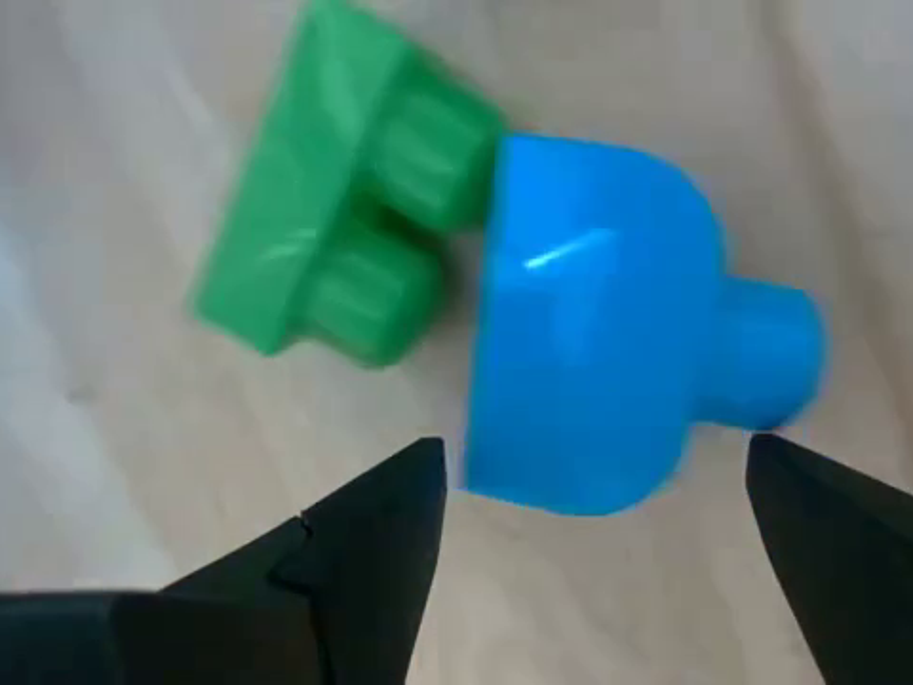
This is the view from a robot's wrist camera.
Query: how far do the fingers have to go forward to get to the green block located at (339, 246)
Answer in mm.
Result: 18
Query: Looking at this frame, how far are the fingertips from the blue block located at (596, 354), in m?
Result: 0.020
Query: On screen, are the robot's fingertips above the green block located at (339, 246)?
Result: no
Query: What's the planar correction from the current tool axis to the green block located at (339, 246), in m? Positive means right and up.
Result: [-0.046, 0.034]
